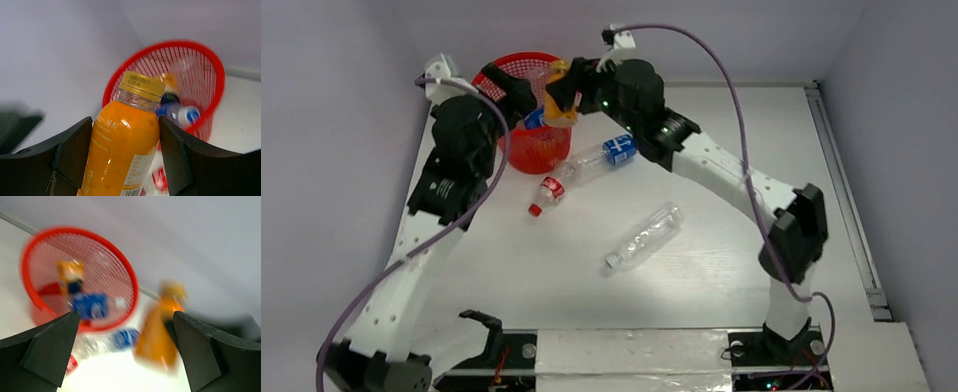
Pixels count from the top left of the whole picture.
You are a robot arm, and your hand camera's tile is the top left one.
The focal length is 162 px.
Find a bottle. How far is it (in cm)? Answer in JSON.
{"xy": [122, 151], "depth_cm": 11.9}
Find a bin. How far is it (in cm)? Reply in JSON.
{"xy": [212, 81], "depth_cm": 31.7}
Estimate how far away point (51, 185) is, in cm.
7.2
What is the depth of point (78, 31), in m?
0.532
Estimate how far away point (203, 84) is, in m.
0.359
